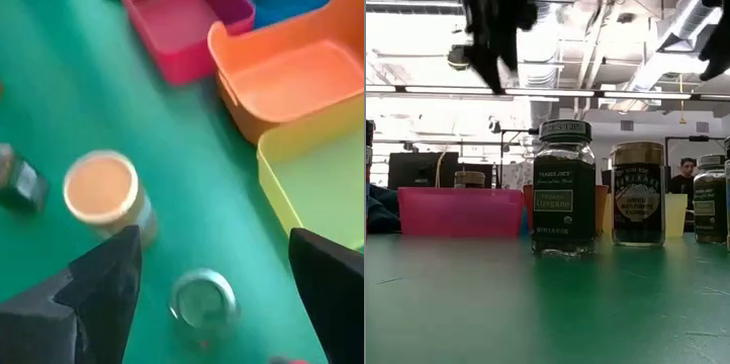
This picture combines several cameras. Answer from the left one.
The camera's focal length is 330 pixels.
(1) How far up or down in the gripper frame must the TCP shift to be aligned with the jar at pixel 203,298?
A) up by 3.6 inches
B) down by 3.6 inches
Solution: B
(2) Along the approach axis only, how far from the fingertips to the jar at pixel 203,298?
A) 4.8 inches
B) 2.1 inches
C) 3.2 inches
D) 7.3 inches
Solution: C
